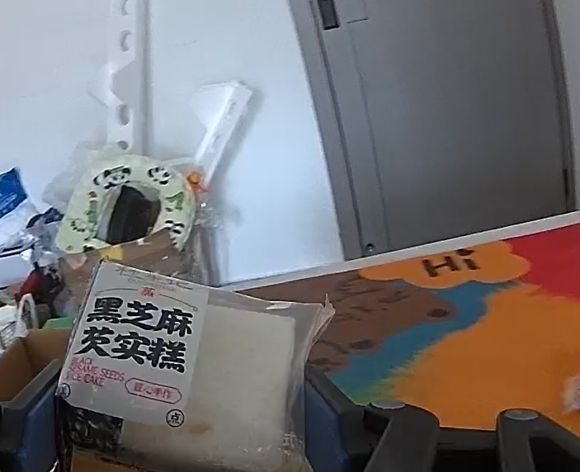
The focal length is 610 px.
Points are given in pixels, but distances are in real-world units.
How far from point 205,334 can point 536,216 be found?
206.2cm

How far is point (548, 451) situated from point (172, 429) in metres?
0.068

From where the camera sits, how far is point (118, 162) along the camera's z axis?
1592 mm

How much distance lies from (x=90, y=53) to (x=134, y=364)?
1878 millimetres

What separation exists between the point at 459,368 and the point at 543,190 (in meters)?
1.737

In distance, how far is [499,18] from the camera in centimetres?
177.0

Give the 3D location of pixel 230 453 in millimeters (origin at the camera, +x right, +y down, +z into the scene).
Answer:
(-10, 41, 111)

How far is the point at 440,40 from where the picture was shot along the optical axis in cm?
179.9

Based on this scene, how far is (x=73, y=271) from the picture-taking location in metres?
1.690

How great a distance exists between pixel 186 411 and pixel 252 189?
6.079 feet

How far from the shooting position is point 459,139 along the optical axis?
6.254 ft

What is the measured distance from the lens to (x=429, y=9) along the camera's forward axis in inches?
69.49

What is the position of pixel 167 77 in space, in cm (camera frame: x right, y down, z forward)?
(-36.6, -48.9, 182.9)

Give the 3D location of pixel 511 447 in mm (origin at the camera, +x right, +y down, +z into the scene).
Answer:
(33, 30, 82)

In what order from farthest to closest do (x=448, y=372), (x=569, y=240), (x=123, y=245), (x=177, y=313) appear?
1. (x=123, y=245)
2. (x=569, y=240)
3. (x=448, y=372)
4. (x=177, y=313)

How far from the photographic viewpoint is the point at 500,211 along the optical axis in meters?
1.989

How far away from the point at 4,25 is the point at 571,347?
1912mm

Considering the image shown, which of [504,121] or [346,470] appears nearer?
[346,470]

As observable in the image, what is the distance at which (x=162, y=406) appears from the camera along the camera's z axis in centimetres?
11.3

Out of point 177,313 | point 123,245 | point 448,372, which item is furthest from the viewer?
point 123,245

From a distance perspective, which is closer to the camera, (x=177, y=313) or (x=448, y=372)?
(x=177, y=313)

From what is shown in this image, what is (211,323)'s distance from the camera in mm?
126
